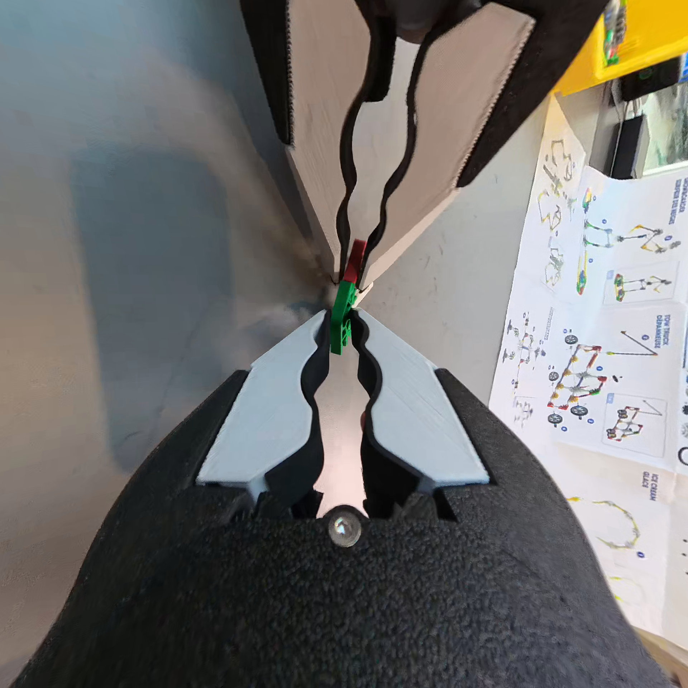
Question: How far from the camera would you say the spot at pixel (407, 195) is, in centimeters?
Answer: 10.5 cm

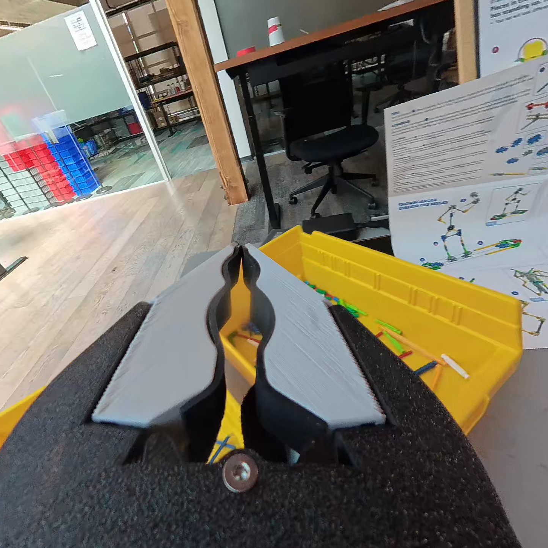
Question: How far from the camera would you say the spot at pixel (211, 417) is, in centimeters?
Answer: 7.0 cm

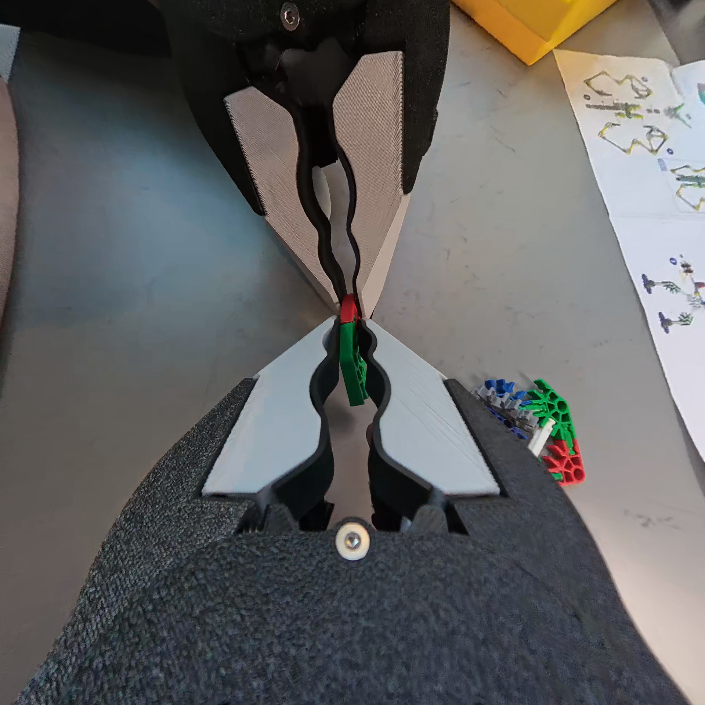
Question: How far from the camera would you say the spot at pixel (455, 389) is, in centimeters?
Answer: 9.2 cm

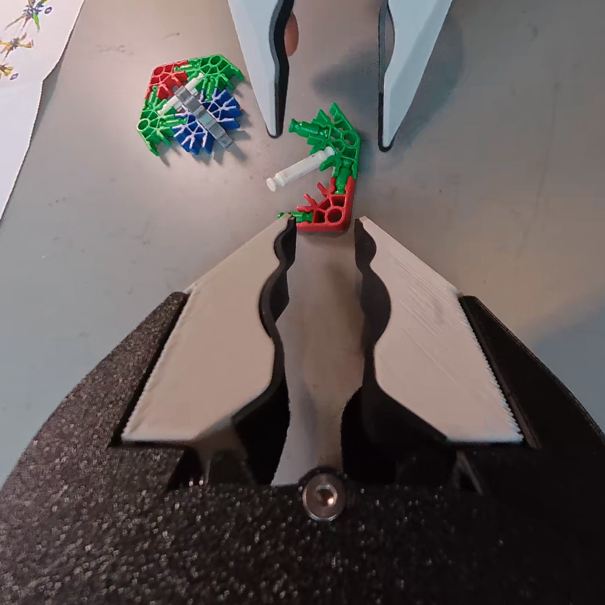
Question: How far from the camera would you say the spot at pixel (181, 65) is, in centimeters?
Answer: 20.5 cm

